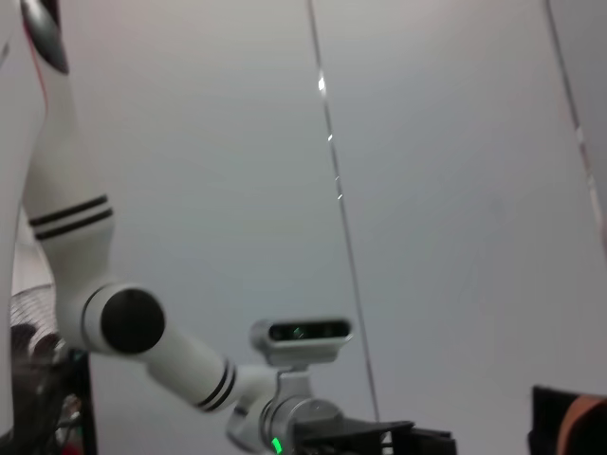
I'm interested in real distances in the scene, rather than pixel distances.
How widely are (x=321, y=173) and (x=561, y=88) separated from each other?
1.260 feet

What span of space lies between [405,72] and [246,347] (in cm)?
46.6

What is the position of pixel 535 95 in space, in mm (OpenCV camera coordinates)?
(335, -199, 861)

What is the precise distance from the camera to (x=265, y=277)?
31.87 inches

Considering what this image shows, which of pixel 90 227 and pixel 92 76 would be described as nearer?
pixel 90 227

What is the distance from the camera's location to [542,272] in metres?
0.84

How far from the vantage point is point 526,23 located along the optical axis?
86.9 cm

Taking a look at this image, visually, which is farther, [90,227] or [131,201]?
[131,201]

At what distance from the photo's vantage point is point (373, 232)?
830 mm

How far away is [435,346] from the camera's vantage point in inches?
32.18

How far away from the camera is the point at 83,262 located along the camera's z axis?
1.556 feet

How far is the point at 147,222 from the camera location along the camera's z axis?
80.4 centimetres

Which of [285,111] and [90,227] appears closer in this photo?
[90,227]

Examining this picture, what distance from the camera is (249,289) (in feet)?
2.64

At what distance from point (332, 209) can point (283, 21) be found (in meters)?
0.29

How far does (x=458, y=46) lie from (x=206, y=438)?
2.191ft

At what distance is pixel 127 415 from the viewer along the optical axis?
76.2cm

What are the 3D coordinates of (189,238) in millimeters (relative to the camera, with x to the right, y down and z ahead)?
(-169, 13, 807)

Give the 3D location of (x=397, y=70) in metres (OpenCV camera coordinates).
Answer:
(0.132, -0.237, 0.864)

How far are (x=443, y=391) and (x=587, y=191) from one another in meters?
0.36

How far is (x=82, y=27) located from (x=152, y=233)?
0.31 m
